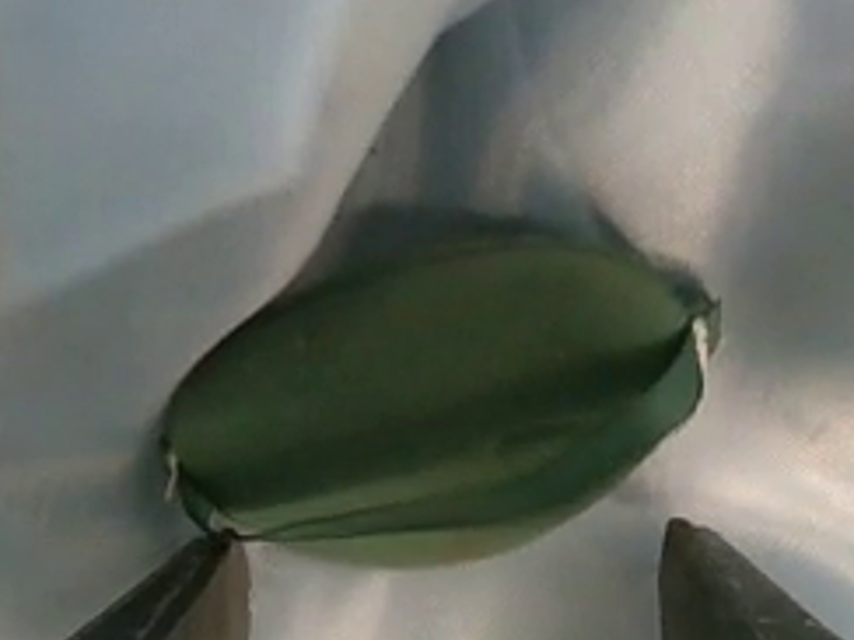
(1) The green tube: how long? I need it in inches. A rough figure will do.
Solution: ~2 inches.
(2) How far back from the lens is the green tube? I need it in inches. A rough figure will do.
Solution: ~5 inches.
